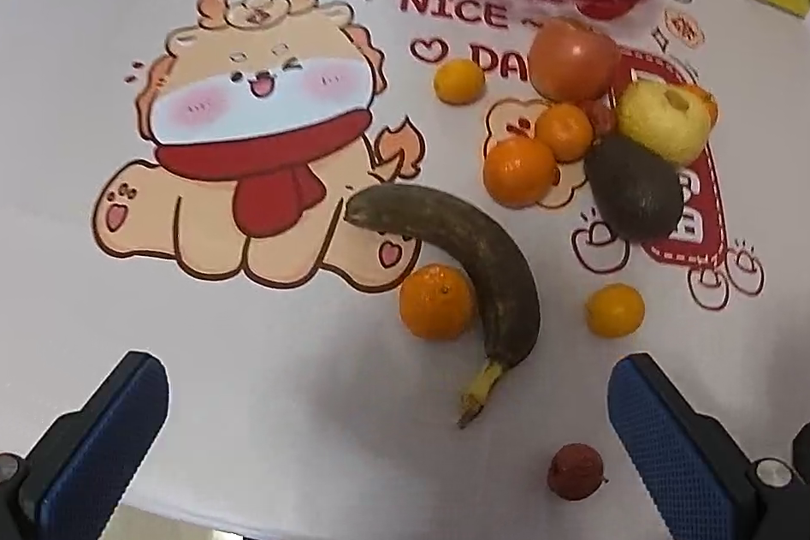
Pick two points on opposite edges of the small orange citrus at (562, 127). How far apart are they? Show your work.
Actual size ~ 3.9 cm
Opposite edges: (545, 109), (586, 151)
Size in pixels = sqrt((586 - 545)**2 + (151 - 109)**2) = 59 px
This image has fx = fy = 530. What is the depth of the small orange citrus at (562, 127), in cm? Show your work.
Depth = focal length * actual size / size in pixels = 530 * 3.9 / 59 = 35.0 cm
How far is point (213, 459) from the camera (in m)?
0.246
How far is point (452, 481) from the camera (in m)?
0.253
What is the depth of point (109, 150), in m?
0.326
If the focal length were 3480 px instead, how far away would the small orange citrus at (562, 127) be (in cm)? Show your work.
Depth = focal length * actual size / size in pixels = 3480 * 3.9 / 59 = 230.0 cm
